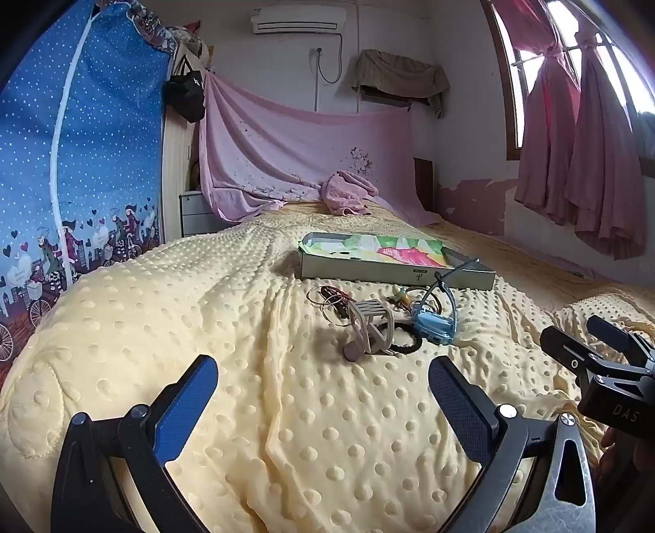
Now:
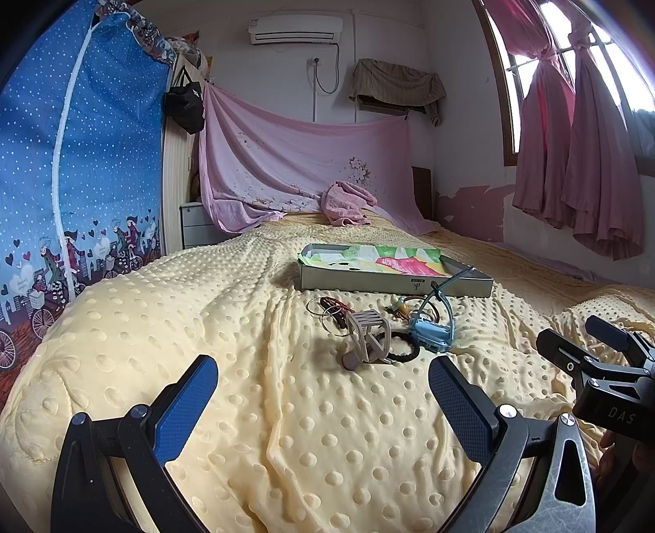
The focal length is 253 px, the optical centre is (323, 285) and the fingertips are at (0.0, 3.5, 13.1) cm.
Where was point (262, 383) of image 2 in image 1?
[261, 374]
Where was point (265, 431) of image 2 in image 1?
[264, 423]
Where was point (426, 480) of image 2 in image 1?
[429, 475]
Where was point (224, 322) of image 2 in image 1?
[222, 310]
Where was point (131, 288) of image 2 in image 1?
[127, 276]
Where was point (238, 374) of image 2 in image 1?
[236, 364]
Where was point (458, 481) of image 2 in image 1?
[461, 477]
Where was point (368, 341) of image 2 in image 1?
[370, 331]
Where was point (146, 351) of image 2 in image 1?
[141, 341]
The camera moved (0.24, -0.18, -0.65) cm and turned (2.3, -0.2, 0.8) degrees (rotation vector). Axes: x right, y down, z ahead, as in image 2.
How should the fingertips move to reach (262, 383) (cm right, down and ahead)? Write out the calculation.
Match in image 1: (261, 374)
Lens distortion: small
With the camera's turn undone = (261, 374) rotated by (-2.3, 0.2, -0.8) degrees = (262, 386)
Disparity in y = 386 - 383 = 3 px, too small to triangulate
Estimated depth: about 19.6 cm
Right of the camera: about -5.2 cm
Down from the camera: about 8.2 cm
Offset = (right, down, depth) - fingertips = (-5.2, 8.2, 19.6) - (0.0, 3.5, 13.1) = (-5.2, 4.7, 6.5) cm
Is that point where the fingertips would close? no
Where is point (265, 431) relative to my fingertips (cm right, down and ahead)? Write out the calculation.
Match in image 1: (264, 423)
Lens distortion: too large to triangulate
Estimated depth: about 15.5 cm
Right of the camera: about -4.2 cm
Down from the camera: about 10.3 cm
Offset = (right, down, depth) - fingertips = (-4.2, 10.3, 15.5) - (0.0, 3.5, 13.1) = (-4.2, 6.8, 2.4) cm
Is that point where the fingertips would close? no
